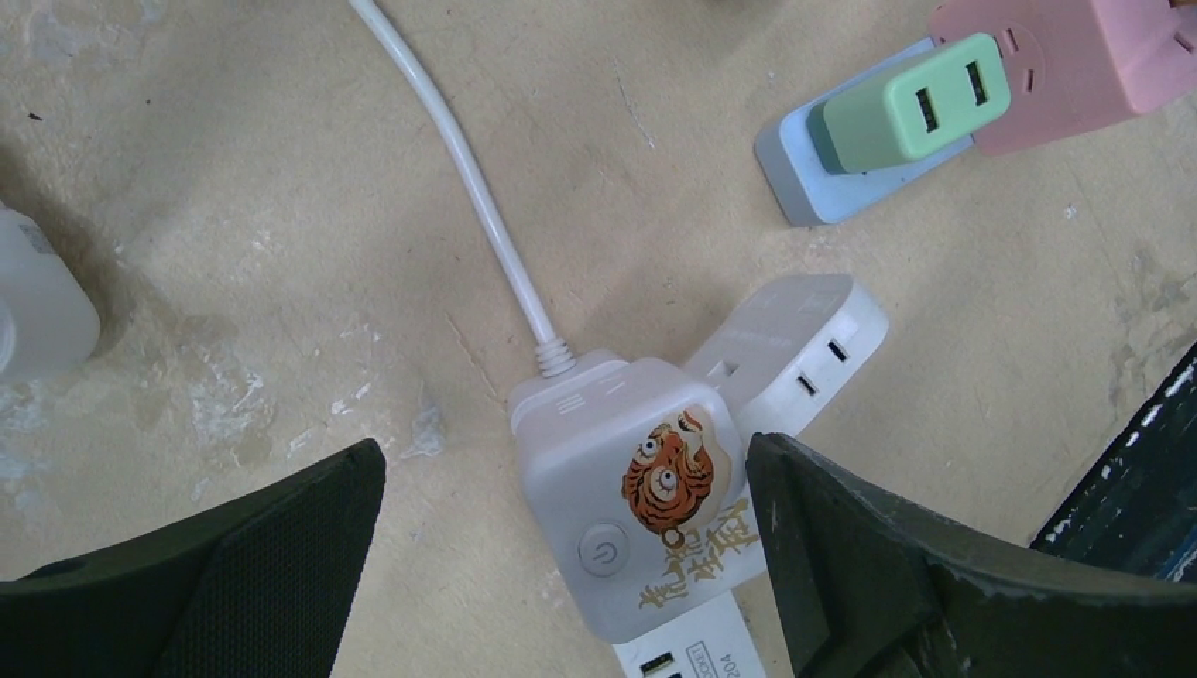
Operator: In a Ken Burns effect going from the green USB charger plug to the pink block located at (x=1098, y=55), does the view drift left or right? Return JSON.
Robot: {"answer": "right"}
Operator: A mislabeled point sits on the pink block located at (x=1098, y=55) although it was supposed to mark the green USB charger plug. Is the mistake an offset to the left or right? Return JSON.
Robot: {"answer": "right"}
